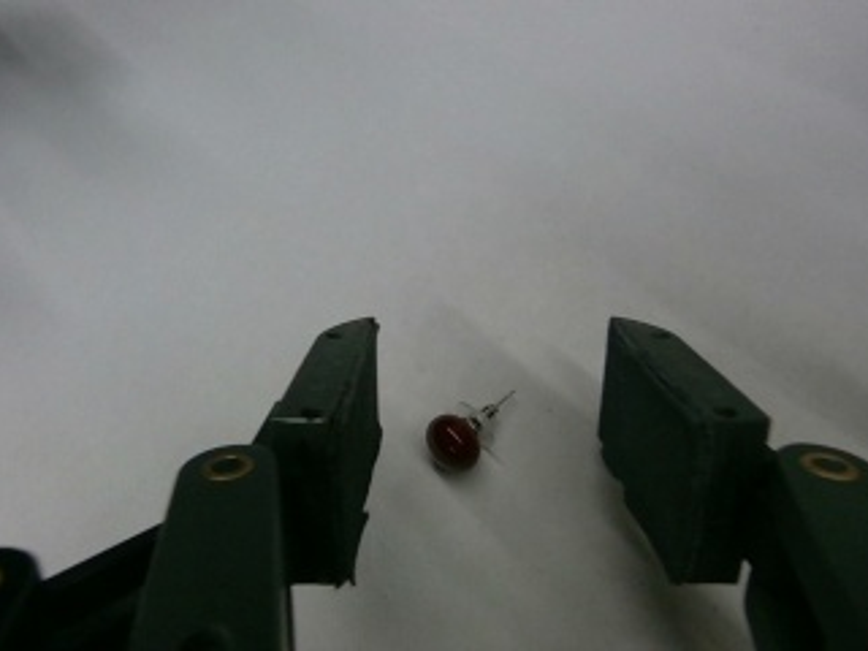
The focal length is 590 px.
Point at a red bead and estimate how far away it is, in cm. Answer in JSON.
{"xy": [451, 435], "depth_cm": 10.9}
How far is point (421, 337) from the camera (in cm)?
13.1
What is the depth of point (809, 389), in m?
0.112
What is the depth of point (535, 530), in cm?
10.8
